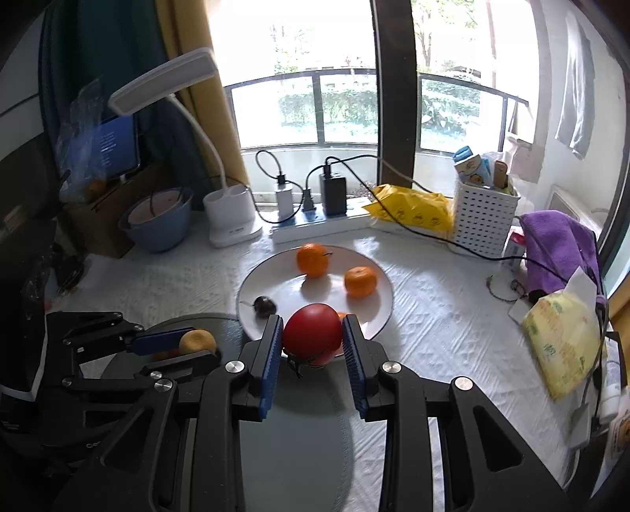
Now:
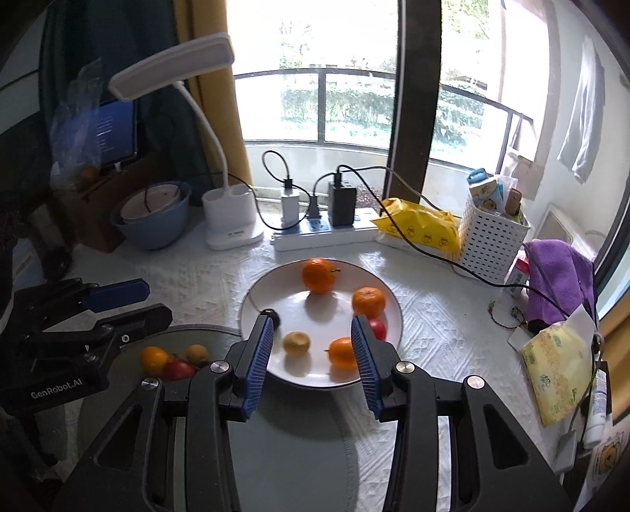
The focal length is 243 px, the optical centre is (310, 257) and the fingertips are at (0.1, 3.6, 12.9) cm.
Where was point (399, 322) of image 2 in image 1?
[392, 299]
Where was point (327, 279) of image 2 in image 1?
[320, 263]
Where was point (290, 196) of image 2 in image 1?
[283, 190]
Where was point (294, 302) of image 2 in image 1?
[290, 287]
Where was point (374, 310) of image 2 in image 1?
[365, 287]
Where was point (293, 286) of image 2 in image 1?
[289, 272]
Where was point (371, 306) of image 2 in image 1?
[362, 283]
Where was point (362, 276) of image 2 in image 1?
[355, 258]
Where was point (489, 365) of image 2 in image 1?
[489, 337]
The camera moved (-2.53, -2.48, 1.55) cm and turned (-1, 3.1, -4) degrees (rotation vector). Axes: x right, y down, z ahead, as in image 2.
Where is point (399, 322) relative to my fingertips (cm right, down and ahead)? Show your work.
Same point in image 1: (392, 299)
Lens distortion: too large to triangulate
Depth by eye ~ 24.1 cm
Right of the camera ~ 9.5 cm
Down from the camera ~ 7.0 cm
Offset = (right, down, depth) - fingertips = (9.5, 7.0, 24.1) - (0.1, 3.6, 12.9) = (9.4, 3.4, 11.2) cm
Would the fingertips close on that exact spot? no
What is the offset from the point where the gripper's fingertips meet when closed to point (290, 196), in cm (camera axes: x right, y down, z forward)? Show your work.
Same point in image 1: (283, 190)
Lens distortion: small
Without the rotation = (283, 190) rotated by (1, -3.1, 4) degrees = (274, 183)
Disparity in x = 274 - 290 = -16 px
Pixels from centre = 274 - 310 = -36 px
Depth = (focal length * move right - pixels from centre * move ahead) / disparity = (243 * (-2.53) - (-36) * 1.55) / (-16) = (-614.79 - (-55.8)) / (-16) = -558.99 / (-16) = 34.9 cm
Right of the camera ~ -3.0 cm
Down from the camera ~ -9.0 cm
Offset = (right, down, depth) - fingertips = (-3.0, -9.0, 34.9) - (0.1, 3.6, 12.9) = (-3.1, -12.6, 22.0) cm
Would the fingertips close on that exact spot? no
